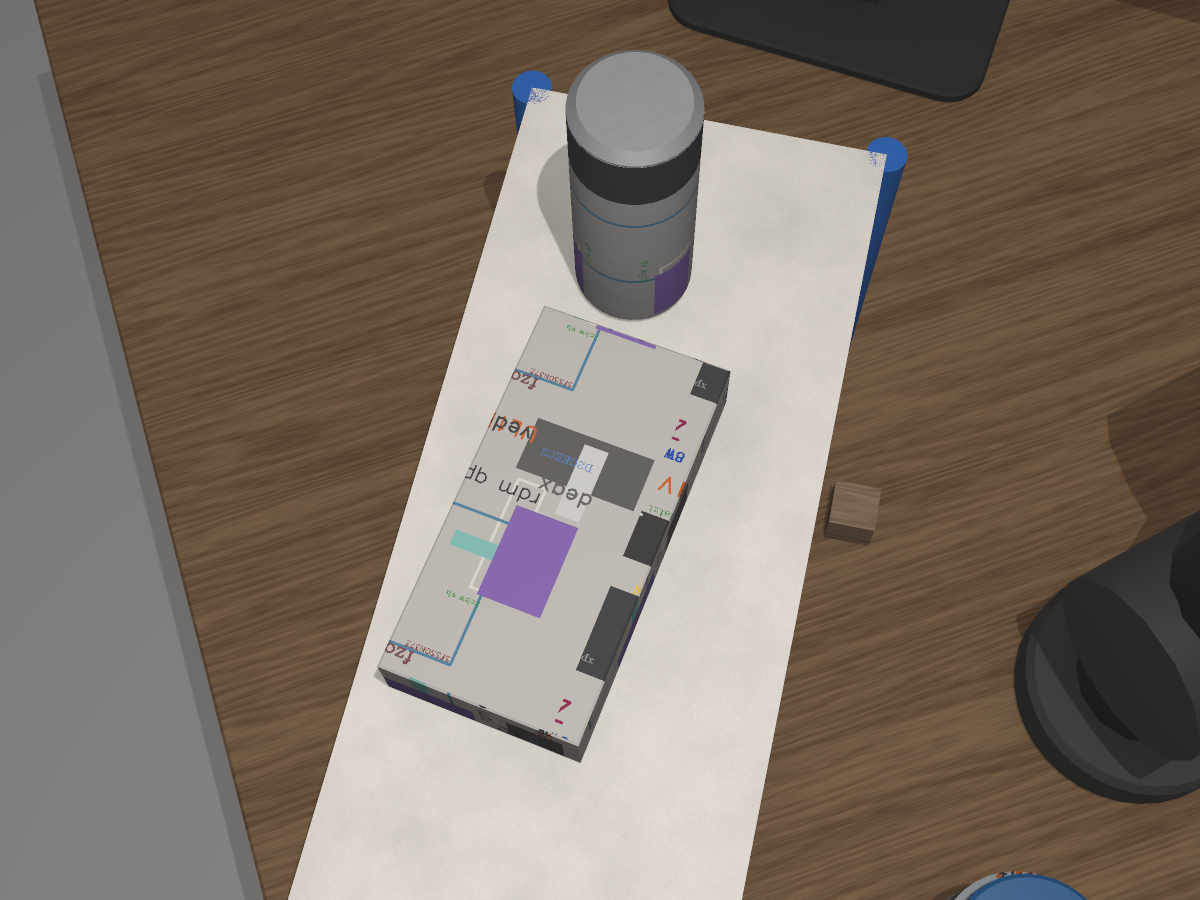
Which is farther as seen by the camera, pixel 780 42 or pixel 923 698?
pixel 780 42

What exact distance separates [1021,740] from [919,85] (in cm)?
43.1

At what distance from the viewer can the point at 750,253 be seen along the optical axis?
716 millimetres

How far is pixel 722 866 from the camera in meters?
0.612

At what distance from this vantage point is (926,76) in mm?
1023

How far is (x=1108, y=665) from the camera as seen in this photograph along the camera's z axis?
2.459 ft

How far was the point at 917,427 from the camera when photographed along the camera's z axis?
93.9 cm

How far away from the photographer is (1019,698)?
865 millimetres

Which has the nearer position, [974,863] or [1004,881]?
[1004,881]

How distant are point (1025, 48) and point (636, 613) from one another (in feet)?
1.953

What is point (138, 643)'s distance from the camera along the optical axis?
1800 millimetres

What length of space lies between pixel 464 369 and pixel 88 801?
4.042 ft

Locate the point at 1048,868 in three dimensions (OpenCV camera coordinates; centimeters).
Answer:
(24.3, 22.6, 84.0)

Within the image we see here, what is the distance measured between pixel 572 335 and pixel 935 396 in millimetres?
358

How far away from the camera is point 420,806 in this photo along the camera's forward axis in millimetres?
623

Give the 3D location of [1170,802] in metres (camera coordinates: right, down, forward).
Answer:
(0.313, 0.194, 0.853)

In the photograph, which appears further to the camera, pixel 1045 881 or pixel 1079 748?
pixel 1079 748
